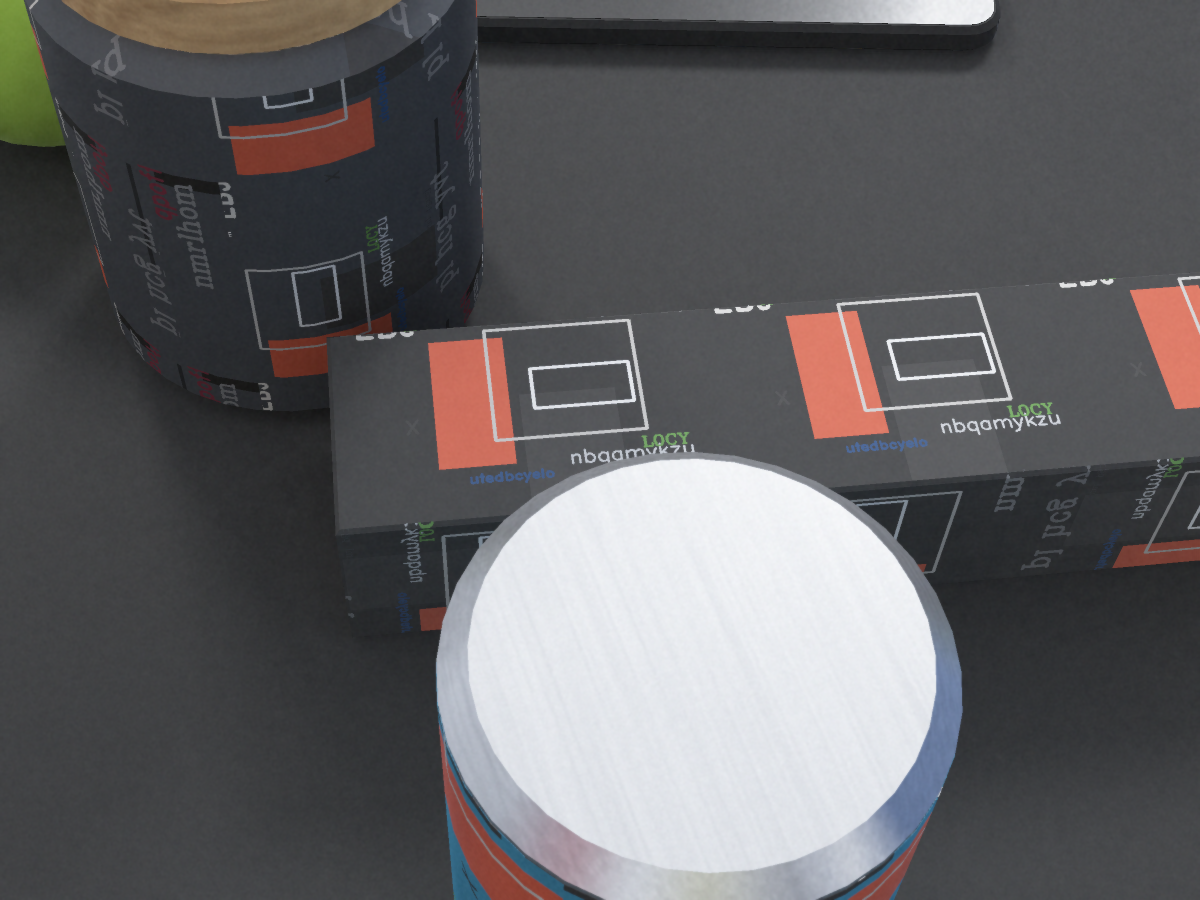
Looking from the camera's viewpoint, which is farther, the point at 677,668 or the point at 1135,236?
the point at 1135,236

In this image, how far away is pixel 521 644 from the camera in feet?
0.734

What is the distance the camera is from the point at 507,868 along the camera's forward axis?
0.725ft

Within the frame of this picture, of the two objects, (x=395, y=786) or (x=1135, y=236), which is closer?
(x=395, y=786)

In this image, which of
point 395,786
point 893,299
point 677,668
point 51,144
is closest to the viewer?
point 677,668

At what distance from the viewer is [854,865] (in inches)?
8.32

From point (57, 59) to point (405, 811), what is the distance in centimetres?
15.2

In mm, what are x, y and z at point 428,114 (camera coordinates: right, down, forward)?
(-32, -63, 340)

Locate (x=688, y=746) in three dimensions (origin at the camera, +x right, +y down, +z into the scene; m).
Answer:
(0.011, 0.035, 0.216)

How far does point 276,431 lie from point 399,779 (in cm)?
8.7

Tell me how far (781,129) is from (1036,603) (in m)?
0.143

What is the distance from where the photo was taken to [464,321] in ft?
1.318

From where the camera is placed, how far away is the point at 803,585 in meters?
0.230

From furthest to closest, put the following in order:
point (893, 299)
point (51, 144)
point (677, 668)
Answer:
1. point (51, 144)
2. point (893, 299)
3. point (677, 668)

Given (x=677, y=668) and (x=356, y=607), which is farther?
(x=356, y=607)

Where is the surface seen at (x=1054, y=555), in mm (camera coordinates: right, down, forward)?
(93, 22, 370)

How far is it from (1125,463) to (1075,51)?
165 millimetres

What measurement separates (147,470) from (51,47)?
0.097 metres

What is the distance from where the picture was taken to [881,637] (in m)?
0.226

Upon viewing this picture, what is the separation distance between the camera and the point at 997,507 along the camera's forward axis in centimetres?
35.2

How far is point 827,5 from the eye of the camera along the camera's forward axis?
46.5 cm

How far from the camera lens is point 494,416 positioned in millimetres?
347

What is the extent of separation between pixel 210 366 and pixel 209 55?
84mm
